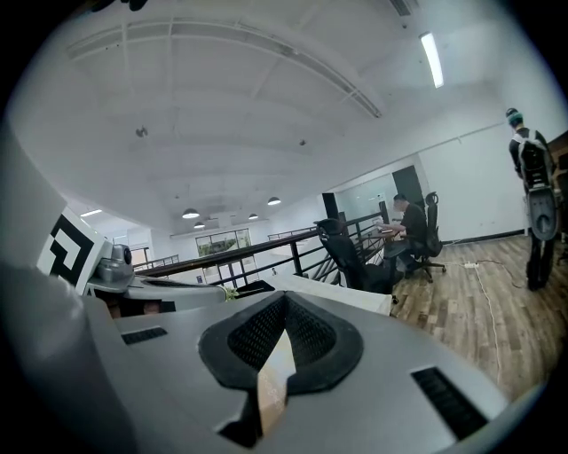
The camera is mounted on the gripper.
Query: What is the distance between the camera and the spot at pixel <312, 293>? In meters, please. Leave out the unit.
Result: 0.65
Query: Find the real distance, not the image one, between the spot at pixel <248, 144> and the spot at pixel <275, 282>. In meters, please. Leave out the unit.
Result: 3.67
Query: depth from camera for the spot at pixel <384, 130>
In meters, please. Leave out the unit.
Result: 2.52
